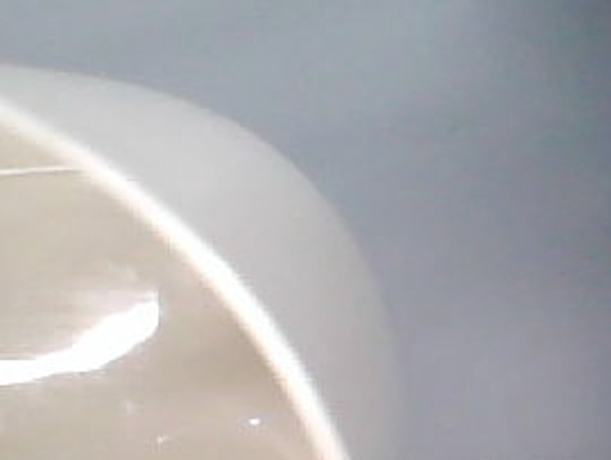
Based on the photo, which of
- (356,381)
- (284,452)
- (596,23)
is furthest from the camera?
(596,23)

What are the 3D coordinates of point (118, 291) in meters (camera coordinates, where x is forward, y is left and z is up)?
(0.191, 0.031, -0.010)

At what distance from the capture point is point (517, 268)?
1173 mm

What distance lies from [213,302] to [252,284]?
8.1 cm

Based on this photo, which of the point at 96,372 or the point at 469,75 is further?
the point at 469,75

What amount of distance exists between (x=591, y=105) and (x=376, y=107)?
0.819ft

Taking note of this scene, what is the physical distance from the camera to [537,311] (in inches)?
45.10

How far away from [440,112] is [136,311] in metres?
1.141

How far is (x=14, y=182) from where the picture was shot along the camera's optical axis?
6.97 inches

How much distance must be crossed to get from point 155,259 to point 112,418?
3.1 centimetres

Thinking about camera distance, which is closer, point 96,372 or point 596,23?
point 96,372

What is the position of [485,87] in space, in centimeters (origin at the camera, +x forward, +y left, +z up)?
(133.1, -21.5, 17.1)

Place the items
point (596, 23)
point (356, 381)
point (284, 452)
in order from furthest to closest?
point (596, 23) > point (284, 452) > point (356, 381)

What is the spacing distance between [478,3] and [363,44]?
0.509ft

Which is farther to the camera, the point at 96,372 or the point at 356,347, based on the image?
the point at 96,372

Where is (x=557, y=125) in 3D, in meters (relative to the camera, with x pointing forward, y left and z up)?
(1.271, -0.290, 0.120)

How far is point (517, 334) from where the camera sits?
1.114m

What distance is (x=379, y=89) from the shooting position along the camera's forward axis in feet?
4.363

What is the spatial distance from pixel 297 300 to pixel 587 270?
1.089 metres

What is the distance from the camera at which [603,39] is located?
1.315 m

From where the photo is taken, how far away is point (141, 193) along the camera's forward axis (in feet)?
0.341

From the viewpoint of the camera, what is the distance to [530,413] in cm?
106.5

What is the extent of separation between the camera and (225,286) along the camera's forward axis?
10.2cm
